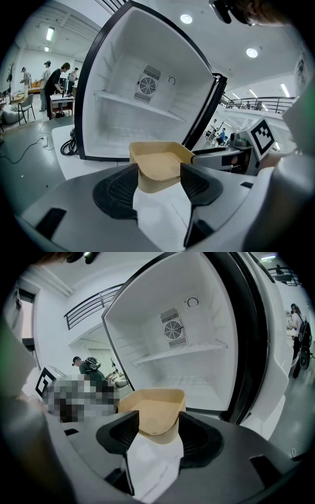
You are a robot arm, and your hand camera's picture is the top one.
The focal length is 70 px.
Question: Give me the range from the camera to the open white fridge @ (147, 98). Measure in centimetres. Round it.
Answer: 38 centimetres

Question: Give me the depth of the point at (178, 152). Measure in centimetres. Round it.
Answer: 17 centimetres

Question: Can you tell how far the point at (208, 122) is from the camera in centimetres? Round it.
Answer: 29 centimetres

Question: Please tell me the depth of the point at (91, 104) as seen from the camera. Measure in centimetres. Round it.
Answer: 14 centimetres

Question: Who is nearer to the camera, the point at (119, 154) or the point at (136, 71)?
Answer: the point at (119, 154)

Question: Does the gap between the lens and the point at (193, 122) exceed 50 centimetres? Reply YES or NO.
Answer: NO

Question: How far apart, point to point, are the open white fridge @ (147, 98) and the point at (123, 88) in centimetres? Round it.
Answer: 13 centimetres

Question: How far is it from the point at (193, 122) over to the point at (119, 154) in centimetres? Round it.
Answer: 32 centimetres

